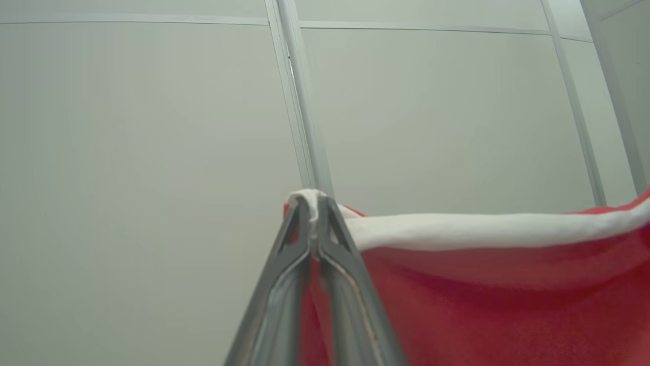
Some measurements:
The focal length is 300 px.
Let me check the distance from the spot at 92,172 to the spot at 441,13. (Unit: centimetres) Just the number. 96.1
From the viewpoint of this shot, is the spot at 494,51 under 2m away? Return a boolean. True
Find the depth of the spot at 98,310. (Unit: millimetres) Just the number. 480
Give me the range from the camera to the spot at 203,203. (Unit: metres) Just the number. 0.571
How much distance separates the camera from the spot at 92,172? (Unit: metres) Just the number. 0.505
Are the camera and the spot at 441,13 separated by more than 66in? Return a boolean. False
